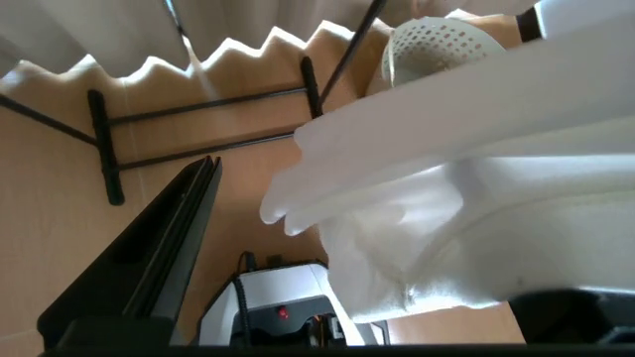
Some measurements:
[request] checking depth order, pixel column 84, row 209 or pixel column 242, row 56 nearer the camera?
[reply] That's pixel column 84, row 209.
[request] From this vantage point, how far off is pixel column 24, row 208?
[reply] Pixel column 24, row 208 sits about 1031 millimeters away.
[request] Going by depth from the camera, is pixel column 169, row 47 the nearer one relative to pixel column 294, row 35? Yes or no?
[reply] Yes
